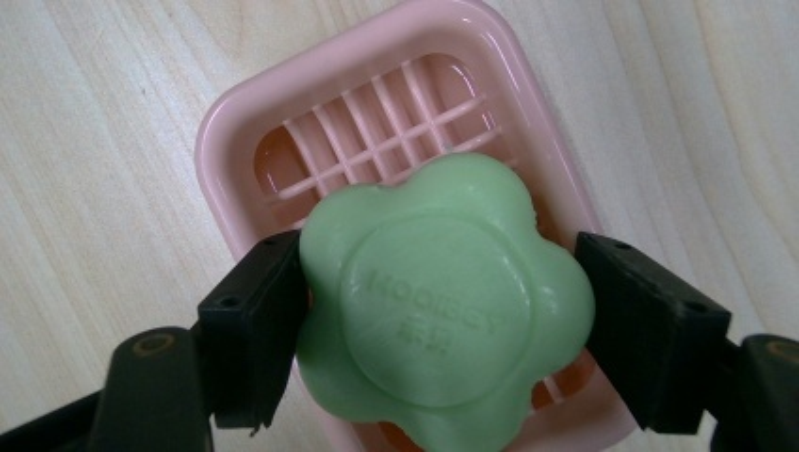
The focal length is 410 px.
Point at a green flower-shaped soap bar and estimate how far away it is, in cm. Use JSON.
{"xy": [451, 317], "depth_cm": 6.6}
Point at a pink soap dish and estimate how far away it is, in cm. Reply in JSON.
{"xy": [415, 89], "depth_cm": 11.0}
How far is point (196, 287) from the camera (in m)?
0.138
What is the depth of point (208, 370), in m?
0.063
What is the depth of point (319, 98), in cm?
10.0
